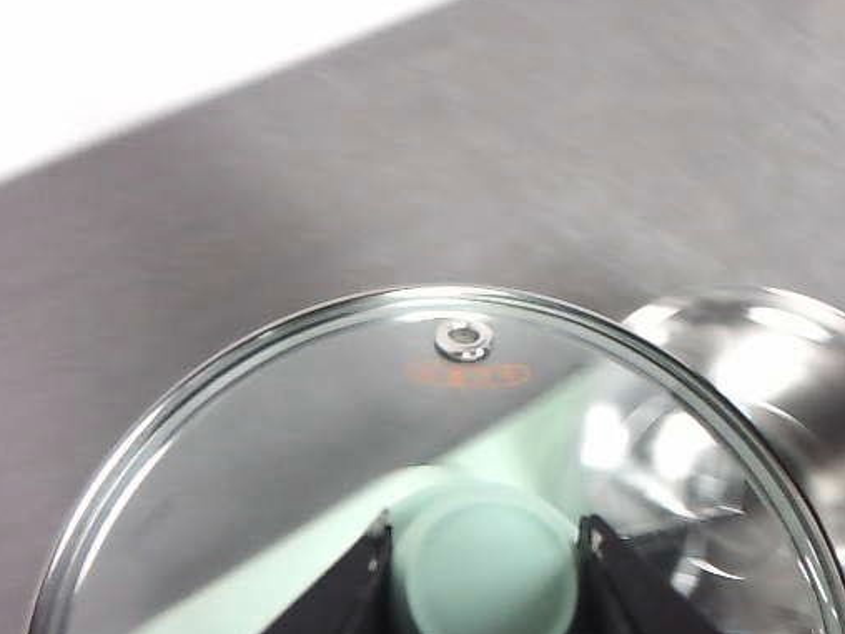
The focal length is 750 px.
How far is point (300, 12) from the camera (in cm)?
51.6
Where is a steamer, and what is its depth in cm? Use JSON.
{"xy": [824, 415], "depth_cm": 31.9}
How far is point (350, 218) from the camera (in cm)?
48.3
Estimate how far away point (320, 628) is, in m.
0.088
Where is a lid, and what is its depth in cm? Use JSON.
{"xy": [276, 465], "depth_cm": 16.4}
